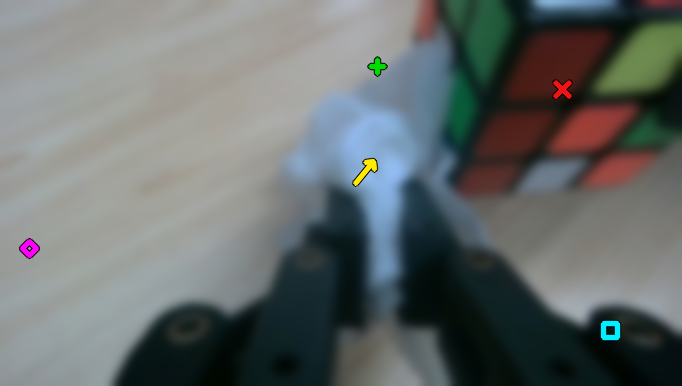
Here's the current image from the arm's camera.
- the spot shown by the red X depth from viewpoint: 0.068 m
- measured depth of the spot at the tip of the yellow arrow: 0.096 m
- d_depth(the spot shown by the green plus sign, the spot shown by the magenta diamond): 0.066 m
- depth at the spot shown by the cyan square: 0.055 m
